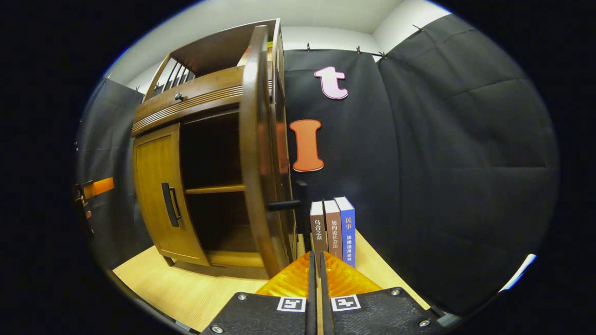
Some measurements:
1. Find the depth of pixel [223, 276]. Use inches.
Approximately 18.7 inches
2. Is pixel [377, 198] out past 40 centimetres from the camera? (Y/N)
Y
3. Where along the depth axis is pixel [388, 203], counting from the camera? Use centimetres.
Approximately 87.3 centimetres
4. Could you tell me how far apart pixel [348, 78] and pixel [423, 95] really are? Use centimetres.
Approximately 51.3 centimetres
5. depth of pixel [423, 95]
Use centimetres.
Approximately 63.0 centimetres
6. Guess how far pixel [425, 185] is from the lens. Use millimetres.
Approximately 678 millimetres
